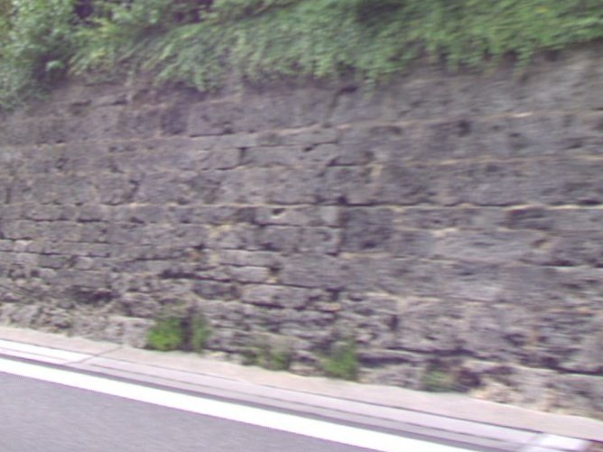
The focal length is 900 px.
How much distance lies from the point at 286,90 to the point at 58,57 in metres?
3.28

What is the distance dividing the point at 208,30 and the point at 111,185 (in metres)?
1.75

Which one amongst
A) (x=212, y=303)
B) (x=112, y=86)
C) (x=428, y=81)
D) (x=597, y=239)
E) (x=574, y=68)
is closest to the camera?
(x=597, y=239)

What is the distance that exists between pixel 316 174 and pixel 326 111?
21.2 inches

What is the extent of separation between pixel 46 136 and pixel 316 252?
3.90 metres

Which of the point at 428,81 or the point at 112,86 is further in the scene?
the point at 112,86

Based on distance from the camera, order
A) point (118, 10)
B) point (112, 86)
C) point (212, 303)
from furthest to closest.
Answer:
point (118, 10) > point (112, 86) > point (212, 303)

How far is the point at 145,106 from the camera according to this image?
870 centimetres

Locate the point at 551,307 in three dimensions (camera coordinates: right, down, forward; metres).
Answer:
(1.57, 0.49, 5.88)

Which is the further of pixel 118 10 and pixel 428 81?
pixel 118 10

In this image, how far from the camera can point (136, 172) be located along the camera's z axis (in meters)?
8.51

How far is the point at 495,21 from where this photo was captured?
21.2ft

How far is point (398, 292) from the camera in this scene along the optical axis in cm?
658

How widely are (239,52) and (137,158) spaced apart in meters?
1.45

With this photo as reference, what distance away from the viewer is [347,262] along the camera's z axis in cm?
684

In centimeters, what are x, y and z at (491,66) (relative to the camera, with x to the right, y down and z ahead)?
(134, -111, 653)

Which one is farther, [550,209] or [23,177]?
[23,177]

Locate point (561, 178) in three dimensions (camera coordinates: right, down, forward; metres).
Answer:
(1.67, -0.31, 6.02)

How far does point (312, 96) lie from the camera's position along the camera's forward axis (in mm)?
7427

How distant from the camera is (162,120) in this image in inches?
334

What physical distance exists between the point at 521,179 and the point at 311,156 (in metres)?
1.76

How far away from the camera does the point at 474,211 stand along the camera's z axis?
633 centimetres

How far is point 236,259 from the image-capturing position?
7.53m
